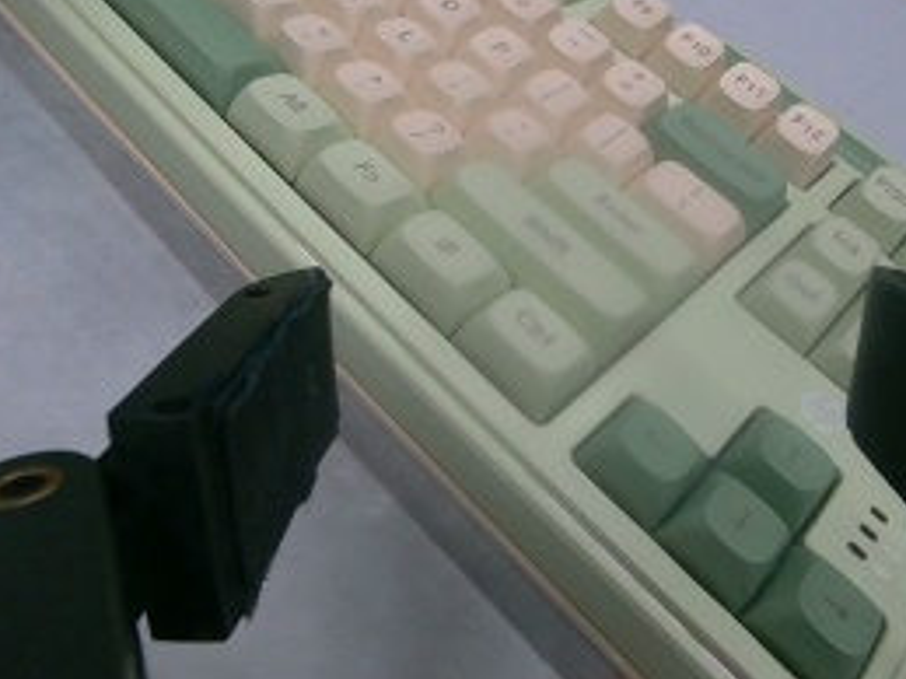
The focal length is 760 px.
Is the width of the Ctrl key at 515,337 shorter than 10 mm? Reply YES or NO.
NO

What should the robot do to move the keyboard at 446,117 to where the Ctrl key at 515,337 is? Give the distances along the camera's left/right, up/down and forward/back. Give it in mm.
right by 17 / down by 48 / back by 36

